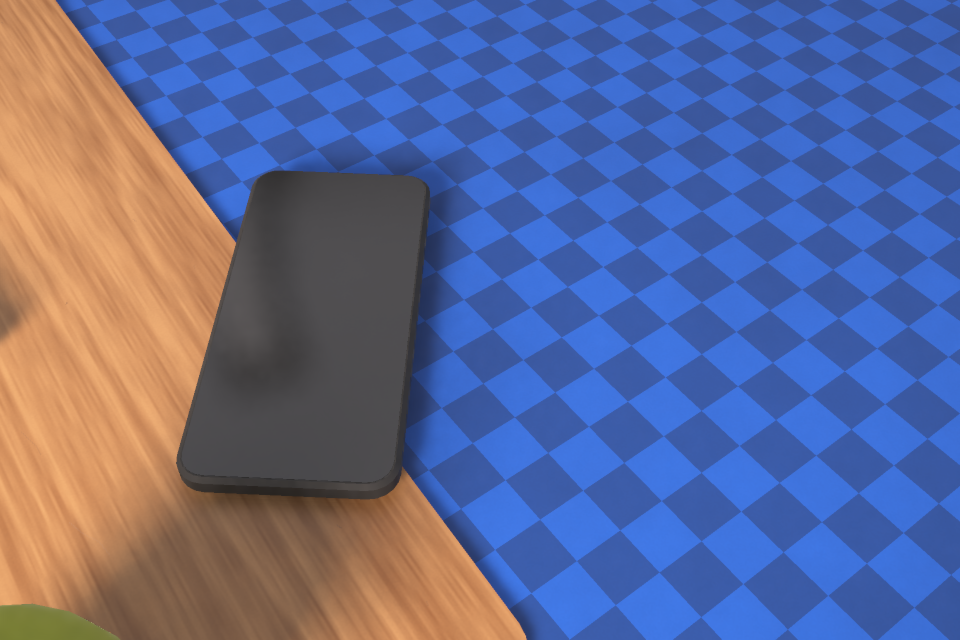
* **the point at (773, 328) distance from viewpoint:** 369 millimeters
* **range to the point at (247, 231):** 382 millimeters
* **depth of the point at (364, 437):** 322 millimeters
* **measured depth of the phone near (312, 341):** 348 millimeters
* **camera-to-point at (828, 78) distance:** 469 millimeters
